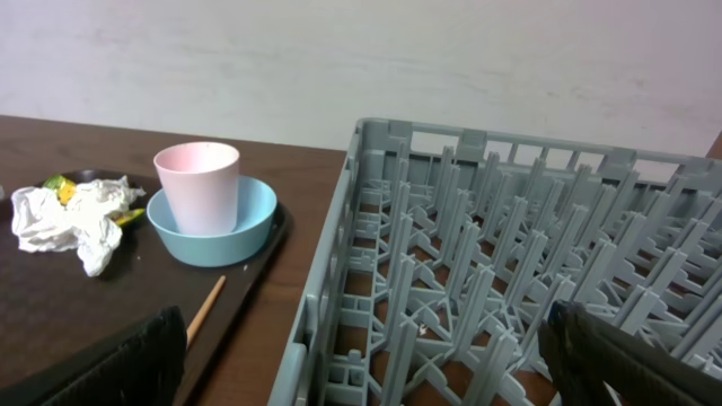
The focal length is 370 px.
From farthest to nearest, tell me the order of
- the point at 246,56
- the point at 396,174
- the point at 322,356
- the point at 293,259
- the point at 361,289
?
the point at 246,56 → the point at 396,174 → the point at 293,259 → the point at 361,289 → the point at 322,356

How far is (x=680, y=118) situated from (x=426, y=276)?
52.3 cm

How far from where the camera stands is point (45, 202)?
1.162 ft

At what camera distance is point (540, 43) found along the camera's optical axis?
0.519m

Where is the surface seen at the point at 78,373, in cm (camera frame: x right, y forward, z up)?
(-4.7, 6.1, -2.9)

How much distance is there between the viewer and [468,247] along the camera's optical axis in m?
0.295

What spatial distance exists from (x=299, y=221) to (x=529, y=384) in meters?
0.271

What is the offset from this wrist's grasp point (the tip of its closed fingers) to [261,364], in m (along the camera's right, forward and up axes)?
(-0.069, 0.166, -0.082)

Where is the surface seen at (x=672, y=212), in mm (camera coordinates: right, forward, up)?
(418, 481, -15)

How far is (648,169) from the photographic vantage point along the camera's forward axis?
0.460 metres

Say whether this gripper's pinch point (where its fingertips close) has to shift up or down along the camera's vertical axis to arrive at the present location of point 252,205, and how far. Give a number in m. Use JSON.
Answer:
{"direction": "up", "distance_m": 0.030}

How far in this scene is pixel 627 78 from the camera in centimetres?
53.4

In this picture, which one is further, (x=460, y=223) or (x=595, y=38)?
(x=595, y=38)

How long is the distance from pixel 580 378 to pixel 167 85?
65.6 cm

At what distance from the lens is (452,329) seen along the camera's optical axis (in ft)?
0.955

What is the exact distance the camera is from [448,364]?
0.896ft

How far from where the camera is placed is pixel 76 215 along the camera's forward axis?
34.5 cm

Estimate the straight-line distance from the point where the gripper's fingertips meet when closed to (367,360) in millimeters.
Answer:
179

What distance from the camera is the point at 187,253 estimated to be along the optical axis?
0.323m

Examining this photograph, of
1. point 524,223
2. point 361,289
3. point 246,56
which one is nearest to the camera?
point 361,289

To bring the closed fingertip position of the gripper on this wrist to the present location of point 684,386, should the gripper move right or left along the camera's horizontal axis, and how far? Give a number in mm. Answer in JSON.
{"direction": "right", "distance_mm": 51}

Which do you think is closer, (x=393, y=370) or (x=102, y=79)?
(x=393, y=370)

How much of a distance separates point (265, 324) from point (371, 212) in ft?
0.642

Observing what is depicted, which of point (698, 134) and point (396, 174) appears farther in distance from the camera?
point (698, 134)

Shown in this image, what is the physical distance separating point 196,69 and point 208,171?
0.338 metres

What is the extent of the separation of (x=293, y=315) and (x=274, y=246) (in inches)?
3.42

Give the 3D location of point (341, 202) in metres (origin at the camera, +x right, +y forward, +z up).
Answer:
(-0.012, 0.275, -0.001)
